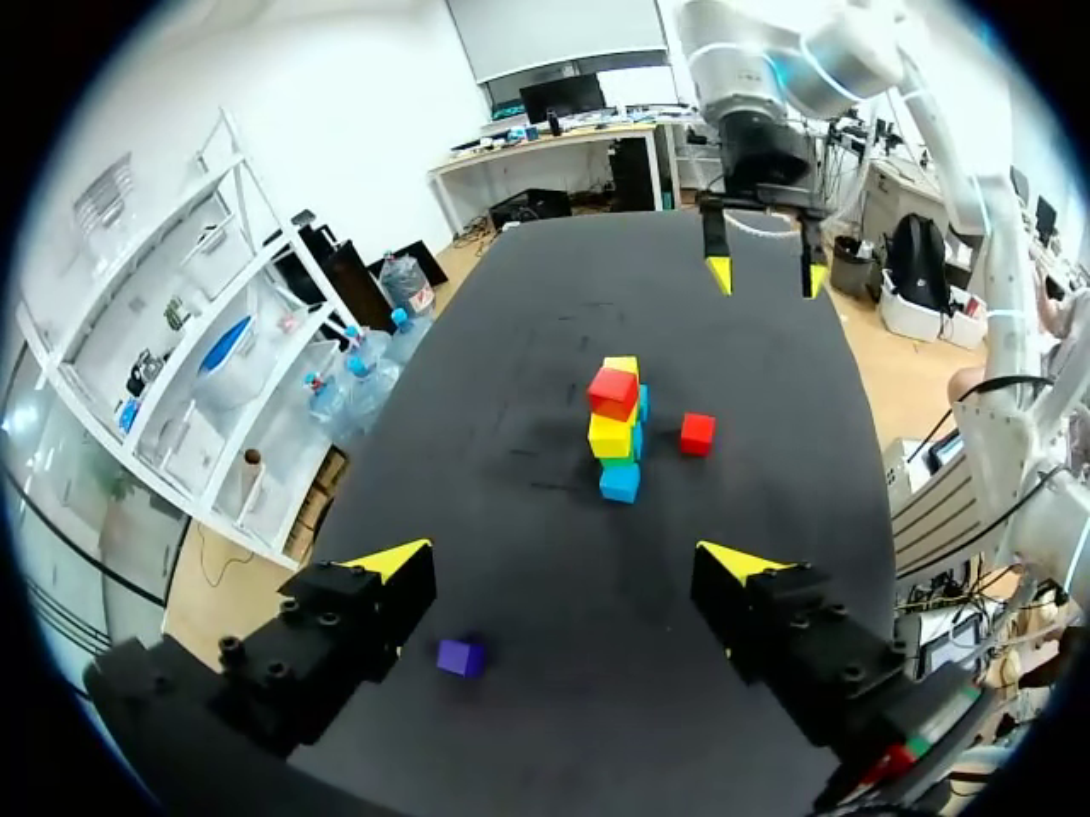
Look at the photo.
Question: How wide must the gripper open to fit around the smooth red cube at (615,390), in cm?
Answer: 4.1 cm

Question: How far apart are the small red plastic cube at (699,426) and the smooth red cube at (615,390) in real space, point to point, in cm?
Answer: 11.7 cm

Question: Checking: how far is the smooth red cube at (615,390) from my camera right now, in cm?
Answer: 27.2 cm

